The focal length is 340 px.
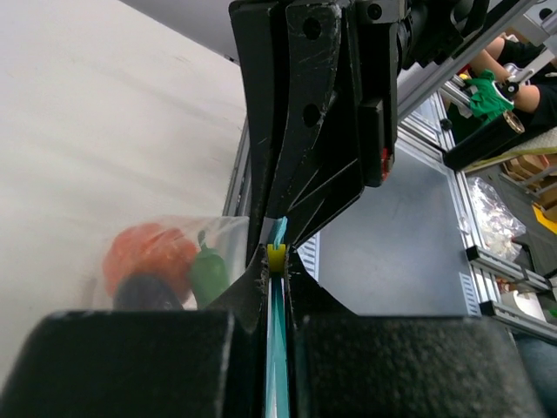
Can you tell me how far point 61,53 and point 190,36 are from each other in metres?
0.244

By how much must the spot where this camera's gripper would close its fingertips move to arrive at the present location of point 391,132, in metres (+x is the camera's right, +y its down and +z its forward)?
(0.057, -0.055, 0.019)

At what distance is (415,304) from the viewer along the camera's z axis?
560mm

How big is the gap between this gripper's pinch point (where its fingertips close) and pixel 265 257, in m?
0.022

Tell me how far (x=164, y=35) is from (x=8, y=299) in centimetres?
48.0

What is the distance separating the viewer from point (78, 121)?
420 millimetres

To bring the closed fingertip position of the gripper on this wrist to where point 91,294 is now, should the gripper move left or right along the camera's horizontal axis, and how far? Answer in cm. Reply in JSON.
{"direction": "left", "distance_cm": 18.7}

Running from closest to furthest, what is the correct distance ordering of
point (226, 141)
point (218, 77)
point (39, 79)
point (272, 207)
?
point (272, 207) → point (39, 79) → point (226, 141) → point (218, 77)

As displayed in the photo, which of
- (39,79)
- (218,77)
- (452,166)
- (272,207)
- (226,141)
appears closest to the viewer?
(272,207)

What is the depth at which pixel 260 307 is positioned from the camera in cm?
8.1

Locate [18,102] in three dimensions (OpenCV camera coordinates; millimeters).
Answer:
(-308, -124, 393)

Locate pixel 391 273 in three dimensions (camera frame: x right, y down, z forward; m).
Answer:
(0.187, 0.110, 0.568)

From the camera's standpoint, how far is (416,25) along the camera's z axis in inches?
7.23

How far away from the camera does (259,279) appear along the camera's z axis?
10.2 centimetres

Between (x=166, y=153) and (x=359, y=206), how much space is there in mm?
341

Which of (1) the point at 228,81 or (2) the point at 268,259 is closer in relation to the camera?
(2) the point at 268,259

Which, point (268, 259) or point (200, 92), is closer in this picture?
point (268, 259)

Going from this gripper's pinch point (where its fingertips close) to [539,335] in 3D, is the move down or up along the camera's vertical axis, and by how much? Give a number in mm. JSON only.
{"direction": "down", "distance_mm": 242}

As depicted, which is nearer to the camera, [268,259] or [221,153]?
[268,259]

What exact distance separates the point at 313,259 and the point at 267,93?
375 millimetres

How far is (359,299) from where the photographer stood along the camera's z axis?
1.653ft

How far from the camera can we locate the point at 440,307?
0.588 metres

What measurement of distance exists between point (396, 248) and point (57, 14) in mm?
652

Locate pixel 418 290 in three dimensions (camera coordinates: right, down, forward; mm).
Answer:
(238, 143, 580)

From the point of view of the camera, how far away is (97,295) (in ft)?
1.101

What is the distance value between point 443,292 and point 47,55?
726mm

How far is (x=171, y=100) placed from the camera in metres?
0.516
